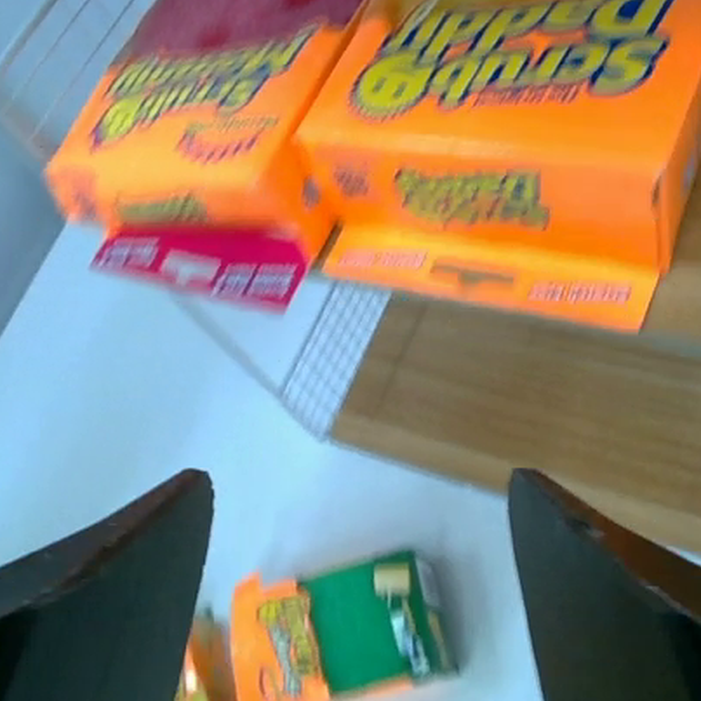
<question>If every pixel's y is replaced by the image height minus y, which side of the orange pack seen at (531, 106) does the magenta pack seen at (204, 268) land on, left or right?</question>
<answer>left</answer>
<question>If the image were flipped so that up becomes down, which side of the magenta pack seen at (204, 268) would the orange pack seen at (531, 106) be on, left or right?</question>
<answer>right</answer>
